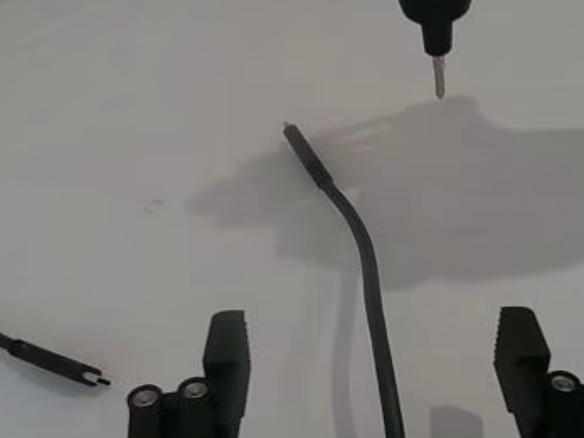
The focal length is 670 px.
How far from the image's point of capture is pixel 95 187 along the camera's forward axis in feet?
1.007

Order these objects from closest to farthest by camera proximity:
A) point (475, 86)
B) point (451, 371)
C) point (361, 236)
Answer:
point (451, 371), point (361, 236), point (475, 86)

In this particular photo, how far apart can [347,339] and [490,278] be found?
0.179ft

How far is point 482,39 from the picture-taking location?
0.346 metres

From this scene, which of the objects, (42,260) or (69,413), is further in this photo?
(42,260)

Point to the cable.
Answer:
(355,226)

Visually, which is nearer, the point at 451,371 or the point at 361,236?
the point at 451,371

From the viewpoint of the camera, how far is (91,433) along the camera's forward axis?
203mm

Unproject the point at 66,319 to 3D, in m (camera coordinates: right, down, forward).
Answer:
(-0.081, 0.036, 0.244)

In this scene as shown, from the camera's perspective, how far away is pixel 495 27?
0.351 metres

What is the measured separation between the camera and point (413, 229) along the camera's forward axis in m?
0.251

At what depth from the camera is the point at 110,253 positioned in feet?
0.885

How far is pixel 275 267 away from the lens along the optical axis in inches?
9.85

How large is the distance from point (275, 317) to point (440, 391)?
6.4cm

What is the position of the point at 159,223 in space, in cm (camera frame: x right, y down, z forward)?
(-5.4, 0.2, 28.1)

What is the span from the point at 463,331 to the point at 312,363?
0.051m

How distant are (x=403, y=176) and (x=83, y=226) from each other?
13.5cm

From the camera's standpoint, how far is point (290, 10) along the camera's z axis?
42.4cm
